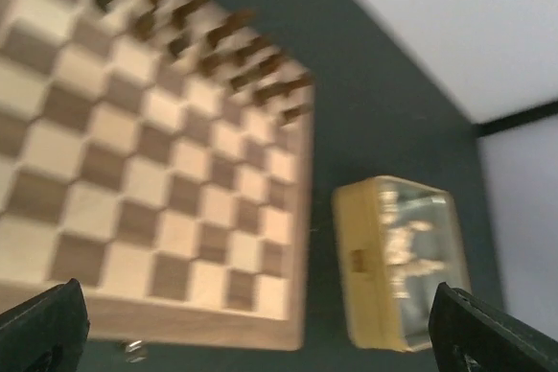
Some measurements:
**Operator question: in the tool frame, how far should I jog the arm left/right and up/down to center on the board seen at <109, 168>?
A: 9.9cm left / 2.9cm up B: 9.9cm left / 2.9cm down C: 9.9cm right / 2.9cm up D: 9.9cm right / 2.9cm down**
B

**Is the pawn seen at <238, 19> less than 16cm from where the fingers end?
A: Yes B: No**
B

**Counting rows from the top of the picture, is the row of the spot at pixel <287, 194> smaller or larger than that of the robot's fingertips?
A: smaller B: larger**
A

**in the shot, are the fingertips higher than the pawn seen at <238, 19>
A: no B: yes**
A

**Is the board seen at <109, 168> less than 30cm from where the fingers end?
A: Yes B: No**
A

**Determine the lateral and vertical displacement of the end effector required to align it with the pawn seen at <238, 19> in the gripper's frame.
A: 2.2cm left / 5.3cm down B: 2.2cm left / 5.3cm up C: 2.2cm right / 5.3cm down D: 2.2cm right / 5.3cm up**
B

